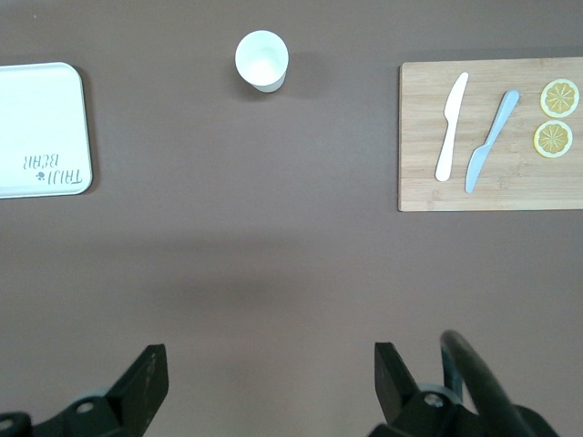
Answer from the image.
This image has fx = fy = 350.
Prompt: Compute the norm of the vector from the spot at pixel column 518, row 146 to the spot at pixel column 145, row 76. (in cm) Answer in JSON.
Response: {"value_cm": 62.6}

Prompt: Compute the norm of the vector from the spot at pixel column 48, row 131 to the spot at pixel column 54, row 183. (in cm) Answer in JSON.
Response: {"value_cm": 9.0}

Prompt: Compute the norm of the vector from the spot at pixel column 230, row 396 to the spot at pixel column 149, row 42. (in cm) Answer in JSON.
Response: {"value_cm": 63.6}

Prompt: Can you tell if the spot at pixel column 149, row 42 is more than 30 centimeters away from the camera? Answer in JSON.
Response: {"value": true}

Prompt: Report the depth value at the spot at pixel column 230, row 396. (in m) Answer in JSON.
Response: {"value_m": 0.642}

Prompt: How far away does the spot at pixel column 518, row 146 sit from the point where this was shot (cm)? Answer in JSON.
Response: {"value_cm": 56.3}

